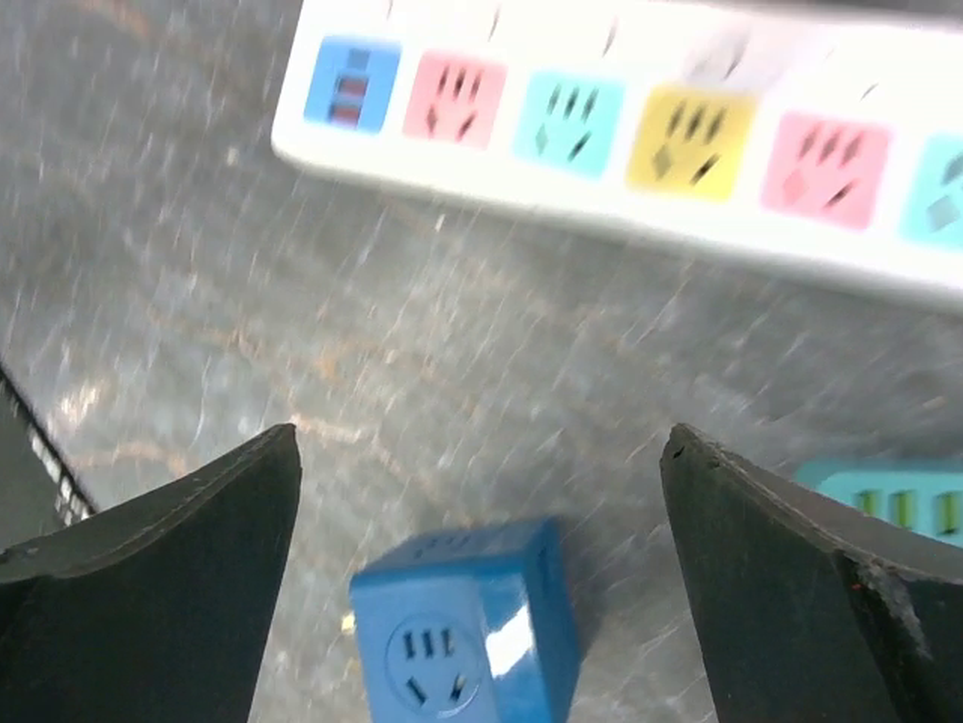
If tape were laid horizontally from the left edge of the picture, which would it reach using less tape, the plug at pixel <461, 601> or the power strip at pixel <882, 154>?
The plug.
Which direction should the power strip at pixel <882, 154> be nudged, left or right, to bring it sideways toward the plug at pixel <461, 601> in the picture?
Left.
